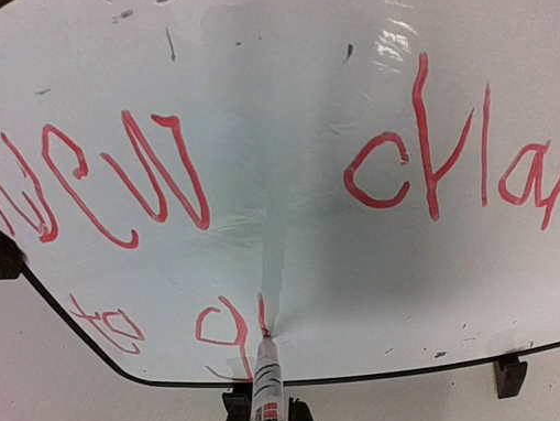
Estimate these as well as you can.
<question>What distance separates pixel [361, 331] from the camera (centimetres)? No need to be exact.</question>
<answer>It's 16 cm away.</answer>
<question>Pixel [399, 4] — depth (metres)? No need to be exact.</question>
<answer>That's 0.07 m.</answer>
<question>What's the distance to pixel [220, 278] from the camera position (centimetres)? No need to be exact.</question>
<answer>It's 14 cm away.</answer>
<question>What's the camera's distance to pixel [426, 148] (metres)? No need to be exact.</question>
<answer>About 0.10 m from the camera.</answer>
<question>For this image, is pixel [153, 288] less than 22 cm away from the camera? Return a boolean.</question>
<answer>true</answer>
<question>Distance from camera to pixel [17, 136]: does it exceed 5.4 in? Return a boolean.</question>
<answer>false</answer>
